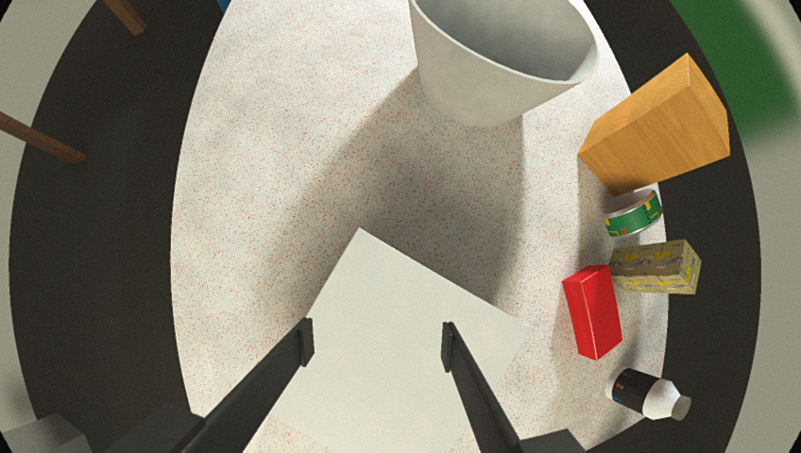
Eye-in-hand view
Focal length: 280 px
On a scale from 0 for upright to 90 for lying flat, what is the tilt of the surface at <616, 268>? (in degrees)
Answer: 0
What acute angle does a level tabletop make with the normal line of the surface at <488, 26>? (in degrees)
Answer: 13
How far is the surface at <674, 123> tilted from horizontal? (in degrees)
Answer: 90
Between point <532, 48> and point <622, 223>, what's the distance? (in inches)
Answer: 9.7
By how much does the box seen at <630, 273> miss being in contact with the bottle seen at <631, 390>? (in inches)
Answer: 4.6
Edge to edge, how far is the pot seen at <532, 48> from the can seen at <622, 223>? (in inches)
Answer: 6.1
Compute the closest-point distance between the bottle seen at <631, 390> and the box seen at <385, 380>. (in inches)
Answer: 9.4
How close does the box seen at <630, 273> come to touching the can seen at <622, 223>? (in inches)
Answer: 0.8
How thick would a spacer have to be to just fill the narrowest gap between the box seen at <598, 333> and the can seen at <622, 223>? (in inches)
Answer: 1.6
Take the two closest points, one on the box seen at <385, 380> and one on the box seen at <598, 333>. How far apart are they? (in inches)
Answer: 3.9
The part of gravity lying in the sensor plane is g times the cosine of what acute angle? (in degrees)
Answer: 81
